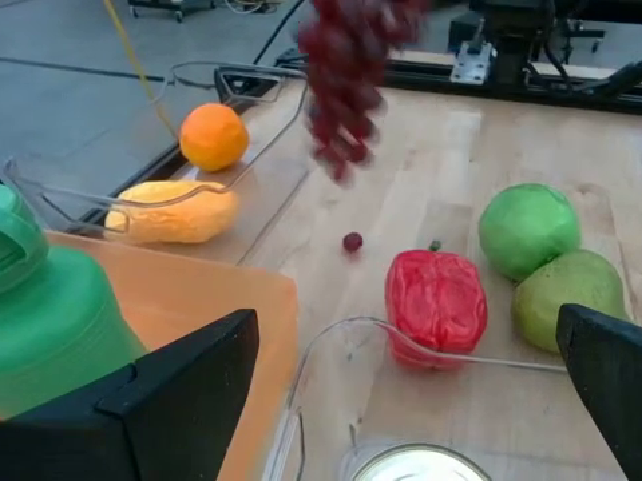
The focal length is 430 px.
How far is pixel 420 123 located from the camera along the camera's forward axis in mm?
588

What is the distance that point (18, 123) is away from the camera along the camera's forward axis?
2.63 meters

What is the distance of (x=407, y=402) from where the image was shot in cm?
28.8

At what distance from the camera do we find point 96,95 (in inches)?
113.09

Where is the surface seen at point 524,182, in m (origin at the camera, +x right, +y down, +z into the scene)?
(0.230, -0.066, 0.467)

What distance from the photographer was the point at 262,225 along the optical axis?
442 millimetres

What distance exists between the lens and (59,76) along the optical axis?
314.3 centimetres

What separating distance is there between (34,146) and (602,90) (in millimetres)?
2644

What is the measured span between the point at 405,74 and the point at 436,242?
398mm

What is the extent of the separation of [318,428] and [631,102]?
61.3 cm

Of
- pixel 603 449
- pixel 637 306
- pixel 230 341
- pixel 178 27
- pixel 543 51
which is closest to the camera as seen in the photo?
pixel 230 341

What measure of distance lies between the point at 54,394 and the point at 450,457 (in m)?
0.19

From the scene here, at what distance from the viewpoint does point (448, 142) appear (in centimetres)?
54.6

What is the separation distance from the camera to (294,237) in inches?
16.84

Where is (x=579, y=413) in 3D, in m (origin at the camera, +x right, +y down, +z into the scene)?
(0.172, 0.115, 0.268)

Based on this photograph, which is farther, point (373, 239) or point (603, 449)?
point (373, 239)

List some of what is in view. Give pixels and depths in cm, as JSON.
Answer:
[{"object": "single loose grape", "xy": [352, 241], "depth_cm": 40.6}]

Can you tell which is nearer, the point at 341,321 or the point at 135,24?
the point at 341,321
